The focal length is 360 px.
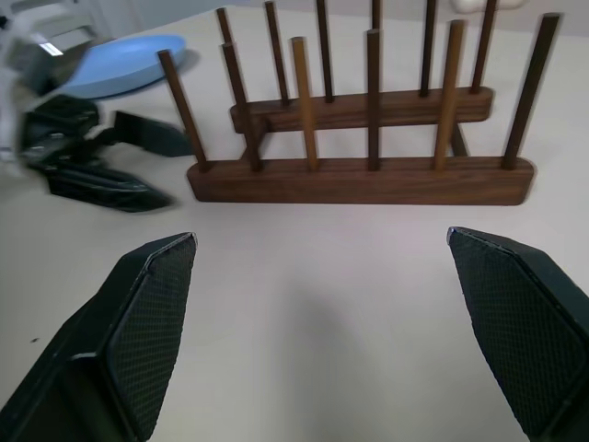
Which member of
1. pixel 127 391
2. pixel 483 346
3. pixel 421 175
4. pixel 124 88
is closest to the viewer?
pixel 127 391

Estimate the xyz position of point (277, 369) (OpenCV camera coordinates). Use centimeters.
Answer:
(-0.6, 6.5, 15.8)

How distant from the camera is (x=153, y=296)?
72 millimetres

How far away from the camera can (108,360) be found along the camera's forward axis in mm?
56

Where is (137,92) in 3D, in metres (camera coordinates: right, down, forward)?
(-0.188, -0.159, 0.443)

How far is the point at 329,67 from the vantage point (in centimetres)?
28.9

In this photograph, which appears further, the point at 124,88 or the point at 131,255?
the point at 124,88

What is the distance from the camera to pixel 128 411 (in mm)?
62

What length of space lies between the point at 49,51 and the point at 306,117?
0.481 ft

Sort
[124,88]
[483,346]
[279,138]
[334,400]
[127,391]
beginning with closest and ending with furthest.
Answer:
[127,391], [483,346], [334,400], [279,138], [124,88]

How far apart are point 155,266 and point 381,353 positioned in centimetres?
11.2

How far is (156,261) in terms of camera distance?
75mm

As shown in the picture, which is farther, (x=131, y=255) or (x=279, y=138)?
(x=279, y=138)

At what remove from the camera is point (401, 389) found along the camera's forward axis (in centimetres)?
13.6

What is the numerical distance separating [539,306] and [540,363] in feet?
0.033

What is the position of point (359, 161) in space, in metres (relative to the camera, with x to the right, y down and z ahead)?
(0.044, -0.038, 0.231)

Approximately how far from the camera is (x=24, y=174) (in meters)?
0.244

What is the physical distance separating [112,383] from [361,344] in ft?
0.396

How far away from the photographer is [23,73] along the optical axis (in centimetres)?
20.4

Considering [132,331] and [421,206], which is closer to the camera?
[132,331]

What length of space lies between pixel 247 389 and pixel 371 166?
14.2cm

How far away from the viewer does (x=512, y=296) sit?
0.072 metres
